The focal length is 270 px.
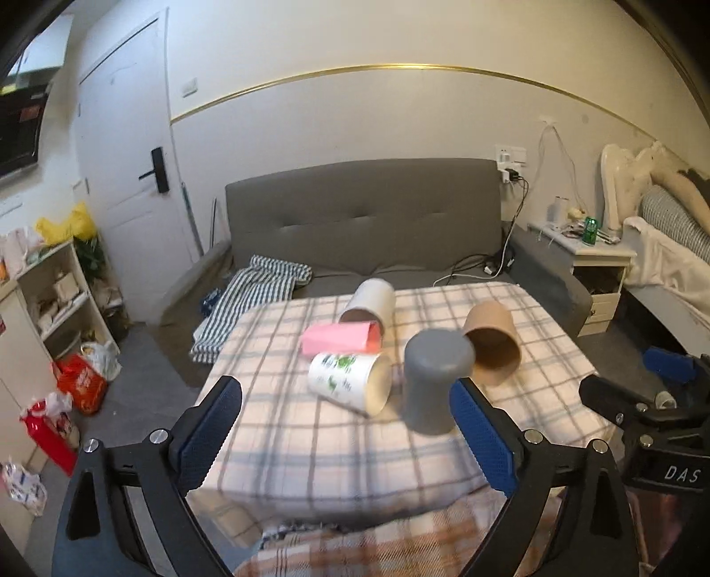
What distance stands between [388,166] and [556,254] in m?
0.802

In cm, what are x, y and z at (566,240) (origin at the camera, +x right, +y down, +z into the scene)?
(90.4, -26.1, 81.8)

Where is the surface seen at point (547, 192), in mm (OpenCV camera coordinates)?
(995, -551, 987)

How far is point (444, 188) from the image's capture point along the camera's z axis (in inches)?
37.58

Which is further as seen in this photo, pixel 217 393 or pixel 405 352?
pixel 405 352

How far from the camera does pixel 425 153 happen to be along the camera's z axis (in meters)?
0.993

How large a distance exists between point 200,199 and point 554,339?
146.3 cm

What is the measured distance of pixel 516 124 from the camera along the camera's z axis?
2.788 ft

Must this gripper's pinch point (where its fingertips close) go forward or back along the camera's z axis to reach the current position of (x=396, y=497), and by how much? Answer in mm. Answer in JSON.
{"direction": "forward", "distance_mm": 75}

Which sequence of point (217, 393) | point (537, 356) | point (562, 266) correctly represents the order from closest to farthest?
1. point (217, 393)
2. point (537, 356)
3. point (562, 266)

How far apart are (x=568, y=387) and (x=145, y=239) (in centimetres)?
188.9

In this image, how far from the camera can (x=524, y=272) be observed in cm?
85.4

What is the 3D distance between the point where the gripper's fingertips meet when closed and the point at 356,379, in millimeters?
150

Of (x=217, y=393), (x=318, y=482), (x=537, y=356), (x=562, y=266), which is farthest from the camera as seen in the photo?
(x=562, y=266)

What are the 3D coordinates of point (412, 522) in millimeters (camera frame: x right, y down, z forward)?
(58, 187, 174)

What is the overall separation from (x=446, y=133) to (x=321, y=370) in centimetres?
111.2

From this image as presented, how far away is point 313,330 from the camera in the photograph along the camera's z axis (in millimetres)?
374

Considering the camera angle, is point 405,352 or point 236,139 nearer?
point 405,352

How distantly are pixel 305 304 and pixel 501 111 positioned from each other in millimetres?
1183

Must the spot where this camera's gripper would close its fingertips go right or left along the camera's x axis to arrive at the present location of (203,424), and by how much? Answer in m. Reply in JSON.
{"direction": "left", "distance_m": 0.045}

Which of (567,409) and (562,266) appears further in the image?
(562,266)

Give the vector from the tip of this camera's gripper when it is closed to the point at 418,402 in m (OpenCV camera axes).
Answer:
(0.071, 0.060, 0.115)

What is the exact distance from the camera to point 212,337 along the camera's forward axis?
2.586 ft

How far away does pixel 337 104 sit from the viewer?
0.912 m

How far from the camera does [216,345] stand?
29.72 inches

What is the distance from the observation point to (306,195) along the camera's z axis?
102.6 centimetres

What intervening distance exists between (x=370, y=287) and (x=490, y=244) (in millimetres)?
833
